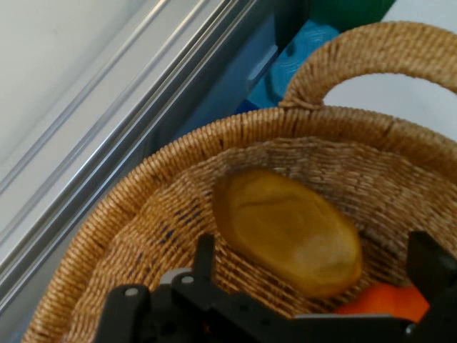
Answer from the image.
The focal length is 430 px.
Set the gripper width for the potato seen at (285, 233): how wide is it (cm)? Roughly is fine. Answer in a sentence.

To fit around the potato seen at (285, 233), the fingers should spread 5 centimeters.

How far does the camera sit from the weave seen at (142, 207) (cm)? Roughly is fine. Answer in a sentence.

The weave seen at (142, 207) lies at roughly 24 centimeters from the camera.

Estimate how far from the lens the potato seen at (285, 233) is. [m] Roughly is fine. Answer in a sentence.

The potato seen at (285, 233) is at a depth of 0.22 meters.

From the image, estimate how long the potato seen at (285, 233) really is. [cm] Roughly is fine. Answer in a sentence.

Lengthwise, the potato seen at (285, 233) comes in at around 9 centimeters.

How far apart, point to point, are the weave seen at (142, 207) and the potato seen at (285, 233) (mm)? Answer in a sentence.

The weave seen at (142, 207) and the potato seen at (285, 233) sit about 80 millimeters from each other.

